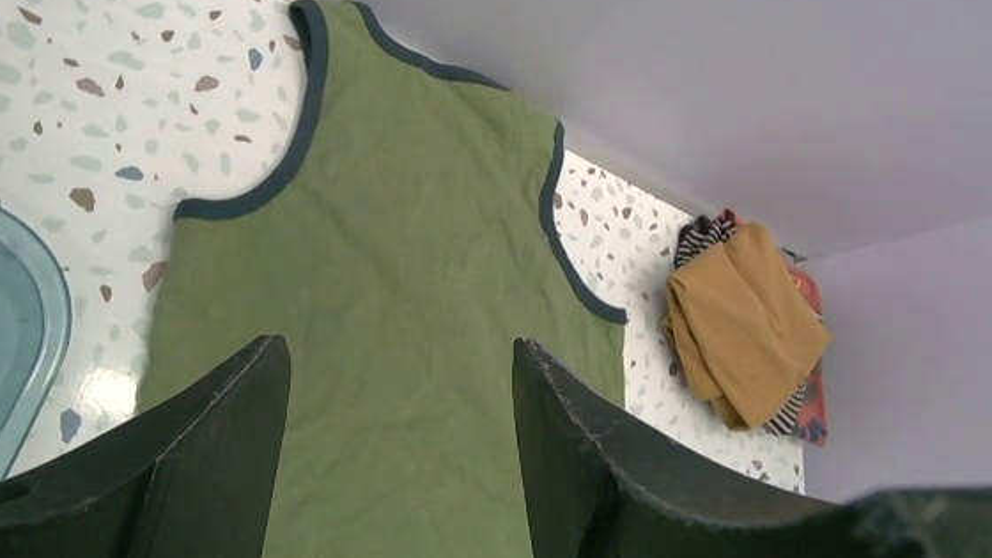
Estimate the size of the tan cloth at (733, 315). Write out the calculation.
Actual size ≈ 19.2 cm
Edges: (698, 256), (784, 401)
Size in the image = √((784 - 698)² + (401 - 256)²) = 169 px
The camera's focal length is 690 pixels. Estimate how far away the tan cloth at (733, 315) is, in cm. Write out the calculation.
Depth = focal length × actual size / size in the image = 690 × 19.2 / 169 = 78.4 cm
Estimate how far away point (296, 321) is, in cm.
56.1
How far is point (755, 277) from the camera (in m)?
0.799
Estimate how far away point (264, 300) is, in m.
0.551
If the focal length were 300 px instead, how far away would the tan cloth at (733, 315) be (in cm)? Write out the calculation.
Depth = focal length × actual size / size in the image = 300 × 19.2 / 169 = 34.1 cm
